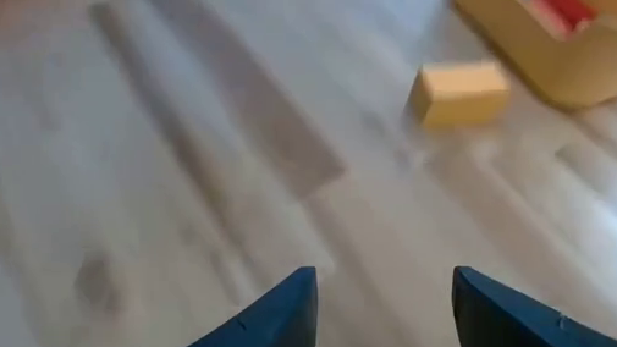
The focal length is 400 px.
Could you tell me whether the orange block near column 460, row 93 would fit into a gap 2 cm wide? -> No
